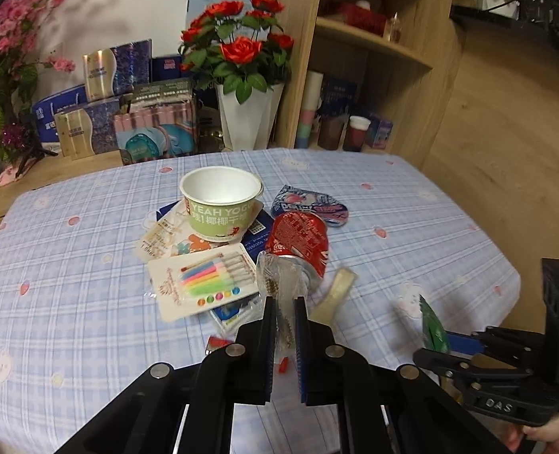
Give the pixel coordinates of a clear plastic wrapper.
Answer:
(281, 278)

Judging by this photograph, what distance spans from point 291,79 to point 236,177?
0.40 meters

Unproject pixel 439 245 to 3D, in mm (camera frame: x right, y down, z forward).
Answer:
(316, 33, 411)

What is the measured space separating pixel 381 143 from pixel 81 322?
951 mm

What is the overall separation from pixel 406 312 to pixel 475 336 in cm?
13.3

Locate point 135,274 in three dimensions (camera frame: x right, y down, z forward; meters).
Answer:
(-0.193, 0.061, 0.282)

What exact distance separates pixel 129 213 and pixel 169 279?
223mm

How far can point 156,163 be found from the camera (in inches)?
19.76

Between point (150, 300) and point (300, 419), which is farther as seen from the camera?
point (150, 300)

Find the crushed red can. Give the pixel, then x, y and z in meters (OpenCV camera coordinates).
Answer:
[299, 242], at (0.025, 0.019, 0.302)

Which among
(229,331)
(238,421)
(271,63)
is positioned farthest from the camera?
(271,63)

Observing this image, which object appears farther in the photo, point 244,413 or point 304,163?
point 304,163

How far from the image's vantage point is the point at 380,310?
0.29 meters

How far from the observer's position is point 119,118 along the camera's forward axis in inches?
17.19

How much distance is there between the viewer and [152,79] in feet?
1.92

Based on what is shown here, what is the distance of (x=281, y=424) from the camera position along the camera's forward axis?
17.7cm

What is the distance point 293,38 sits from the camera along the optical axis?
0.48 meters

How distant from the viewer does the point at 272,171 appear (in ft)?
1.72

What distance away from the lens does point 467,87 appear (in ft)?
1.72
